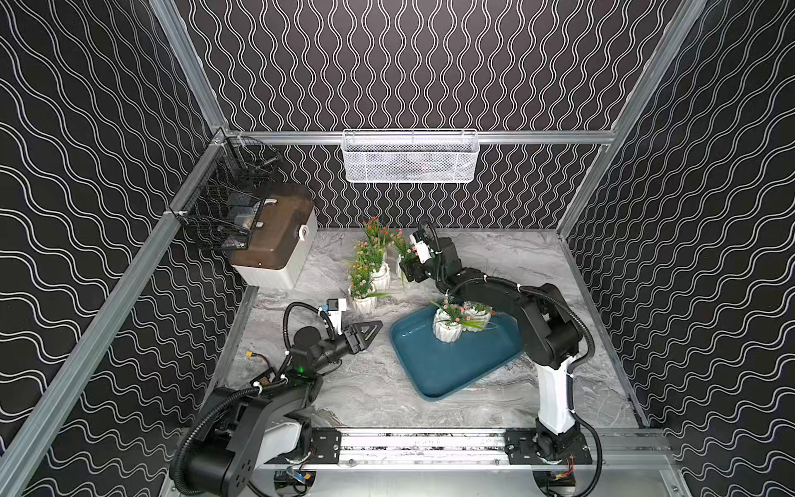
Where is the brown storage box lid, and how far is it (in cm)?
(290, 205), 101.1 cm
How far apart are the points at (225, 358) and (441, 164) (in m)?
0.90
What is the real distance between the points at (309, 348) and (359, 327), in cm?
13.2
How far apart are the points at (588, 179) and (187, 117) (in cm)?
123.2
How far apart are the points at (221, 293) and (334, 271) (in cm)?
35.4
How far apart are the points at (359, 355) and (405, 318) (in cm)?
17.4
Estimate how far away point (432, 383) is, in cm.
86.6
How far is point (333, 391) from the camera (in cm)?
85.0
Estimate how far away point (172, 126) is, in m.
0.75
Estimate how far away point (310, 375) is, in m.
0.69
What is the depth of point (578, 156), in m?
1.02
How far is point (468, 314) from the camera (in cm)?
90.6
